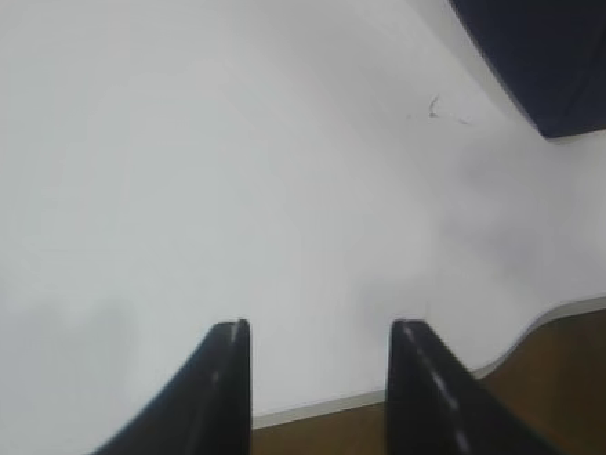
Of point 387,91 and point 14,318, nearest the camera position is point 14,318.
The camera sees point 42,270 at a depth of 392 millimetres.
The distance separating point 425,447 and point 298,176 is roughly 338 millimetres.
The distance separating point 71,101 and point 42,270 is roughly 134 millimetres.
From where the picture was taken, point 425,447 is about 92 millimetres away.
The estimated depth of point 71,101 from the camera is 466 millimetres.
